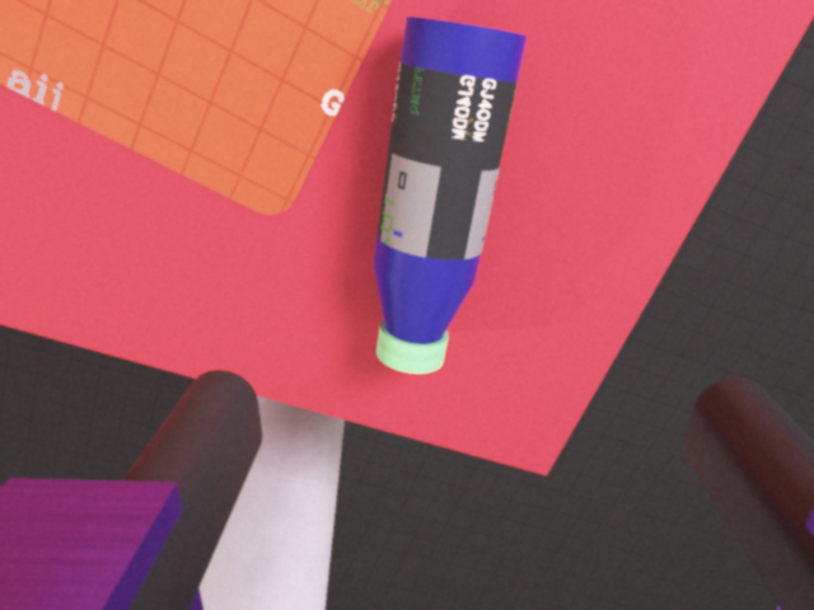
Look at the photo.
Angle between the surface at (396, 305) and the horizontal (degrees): 41°
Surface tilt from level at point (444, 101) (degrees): 15°
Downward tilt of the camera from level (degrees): 65°
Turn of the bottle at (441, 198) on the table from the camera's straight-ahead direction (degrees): 13°
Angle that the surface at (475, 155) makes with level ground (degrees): 23°
